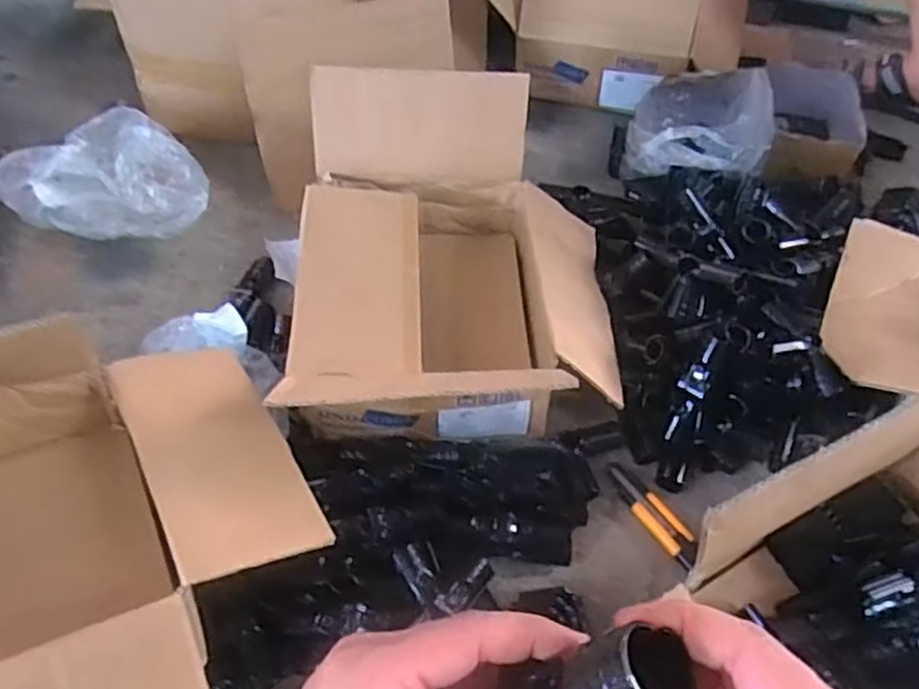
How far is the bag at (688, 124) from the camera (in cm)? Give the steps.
Opposite edges: (627, 126), (775, 125)
True span ~ 22.0 cm
Span in the image = sqrt((775 - 627)**2 + (126 - 125)**2) = 148 px
Focal length ~ 760 px
Depth = focal length * true span / span in the image = 760 * 22.0 / 148 = 113.0 cm
